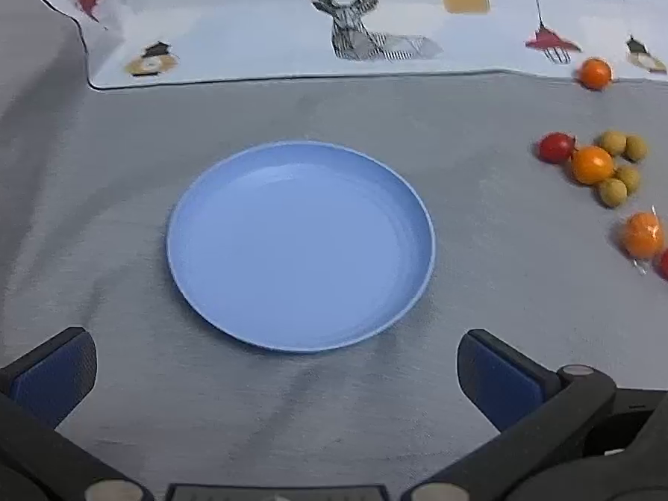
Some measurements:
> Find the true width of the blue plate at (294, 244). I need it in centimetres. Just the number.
19.8
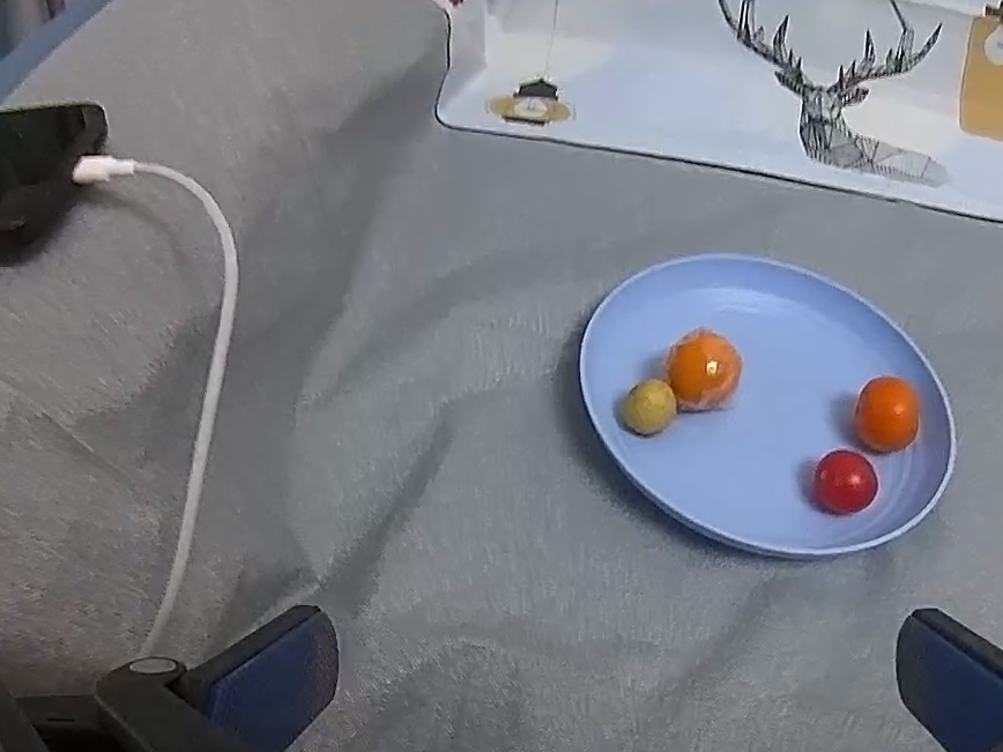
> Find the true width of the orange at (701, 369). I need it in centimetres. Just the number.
3.7
